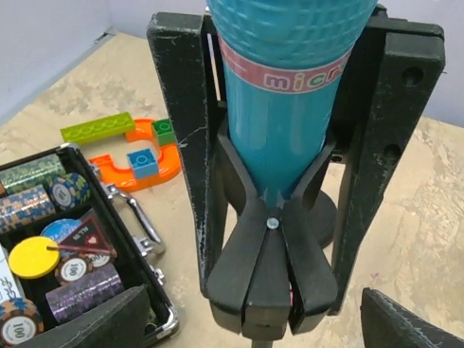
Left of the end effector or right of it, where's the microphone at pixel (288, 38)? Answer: right
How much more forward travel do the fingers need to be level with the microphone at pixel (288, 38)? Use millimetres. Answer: 18 mm
